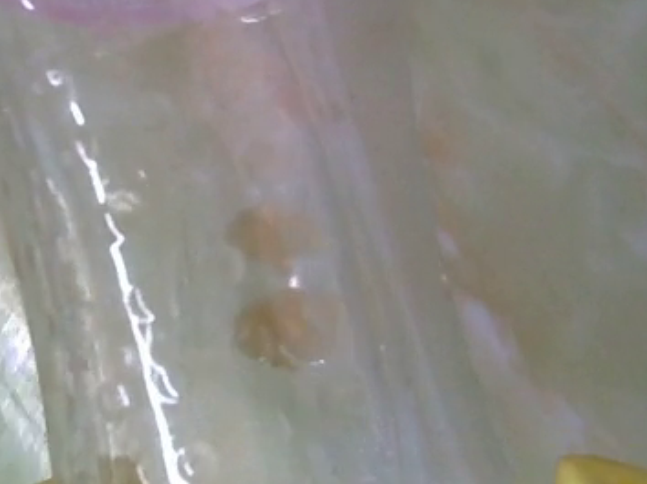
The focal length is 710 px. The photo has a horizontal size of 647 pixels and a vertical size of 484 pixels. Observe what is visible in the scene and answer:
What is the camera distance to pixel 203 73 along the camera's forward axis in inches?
5.25

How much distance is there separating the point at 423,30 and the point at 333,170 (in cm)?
3.5

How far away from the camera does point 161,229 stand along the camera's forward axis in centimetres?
13.0

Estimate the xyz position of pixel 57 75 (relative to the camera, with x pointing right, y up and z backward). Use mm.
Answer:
(-51, 32, -137)

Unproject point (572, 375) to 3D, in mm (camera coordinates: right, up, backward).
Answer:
(48, -26, -136)

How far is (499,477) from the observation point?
0.445 feet

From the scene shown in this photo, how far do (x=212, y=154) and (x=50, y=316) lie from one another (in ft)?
0.159

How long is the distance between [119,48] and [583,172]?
0.092 m

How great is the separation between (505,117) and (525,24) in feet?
0.062

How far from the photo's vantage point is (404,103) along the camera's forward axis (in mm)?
139

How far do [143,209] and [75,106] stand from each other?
25 mm

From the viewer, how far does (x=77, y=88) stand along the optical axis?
13.6 cm

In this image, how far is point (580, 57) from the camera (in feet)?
0.447

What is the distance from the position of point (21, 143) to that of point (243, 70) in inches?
1.88

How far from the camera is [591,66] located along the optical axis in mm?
136

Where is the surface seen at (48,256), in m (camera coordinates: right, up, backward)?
(-0.054, -0.003, -0.141)

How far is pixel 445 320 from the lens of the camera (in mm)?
138

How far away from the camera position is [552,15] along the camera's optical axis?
13.7 cm
